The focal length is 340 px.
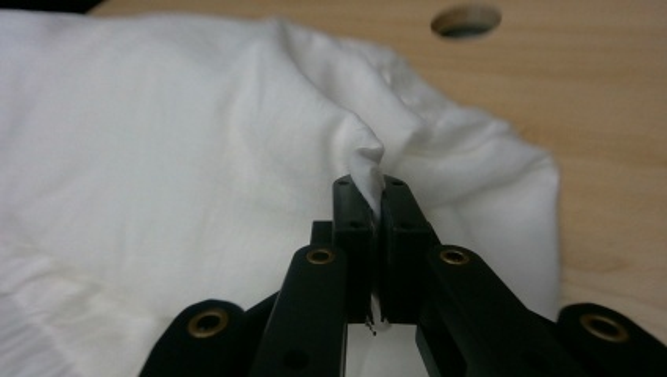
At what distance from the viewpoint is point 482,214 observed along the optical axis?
0.15 meters

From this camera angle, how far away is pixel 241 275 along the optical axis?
0.16 m

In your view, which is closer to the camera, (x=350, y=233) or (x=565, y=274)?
(x=350, y=233)

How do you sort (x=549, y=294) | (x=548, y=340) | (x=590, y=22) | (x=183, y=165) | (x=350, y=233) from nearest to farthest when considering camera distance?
(x=548, y=340) < (x=350, y=233) < (x=549, y=294) < (x=183, y=165) < (x=590, y=22)

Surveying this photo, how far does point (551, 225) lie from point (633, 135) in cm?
8.3

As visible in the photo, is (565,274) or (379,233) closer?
(379,233)

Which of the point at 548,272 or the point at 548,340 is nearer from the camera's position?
the point at 548,340

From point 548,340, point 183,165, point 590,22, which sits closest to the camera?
point 548,340

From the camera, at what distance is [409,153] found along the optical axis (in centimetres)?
17.0

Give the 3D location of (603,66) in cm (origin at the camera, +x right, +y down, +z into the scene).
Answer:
(16.9, -7.6, 21.2)

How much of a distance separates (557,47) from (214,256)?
257mm

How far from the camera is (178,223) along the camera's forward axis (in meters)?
0.18

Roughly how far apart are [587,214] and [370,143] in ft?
0.37

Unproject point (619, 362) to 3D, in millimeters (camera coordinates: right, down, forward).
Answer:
(41, 25, 49)

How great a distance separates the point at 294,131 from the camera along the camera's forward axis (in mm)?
155

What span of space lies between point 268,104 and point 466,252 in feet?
0.41

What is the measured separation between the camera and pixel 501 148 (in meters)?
0.17

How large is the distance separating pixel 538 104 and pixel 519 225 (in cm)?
10.0

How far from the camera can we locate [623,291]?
13.4 cm

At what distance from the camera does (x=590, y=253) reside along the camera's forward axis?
0.15 metres

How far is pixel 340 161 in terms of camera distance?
0.456ft

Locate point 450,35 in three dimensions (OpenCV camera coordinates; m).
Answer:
(0.095, -0.124, 0.276)

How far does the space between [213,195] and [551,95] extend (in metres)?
0.21
